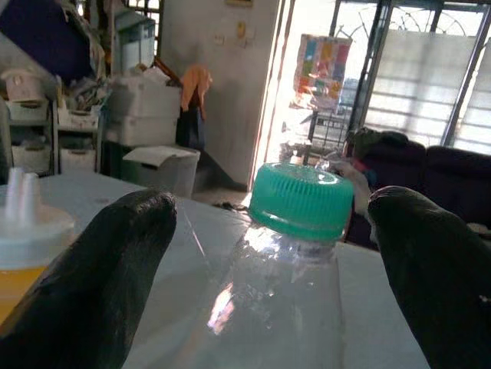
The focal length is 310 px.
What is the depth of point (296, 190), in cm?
8.4
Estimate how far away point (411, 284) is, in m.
0.075
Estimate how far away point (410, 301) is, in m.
0.075
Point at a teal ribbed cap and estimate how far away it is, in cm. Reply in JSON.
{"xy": [299, 201], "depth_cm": 8.5}
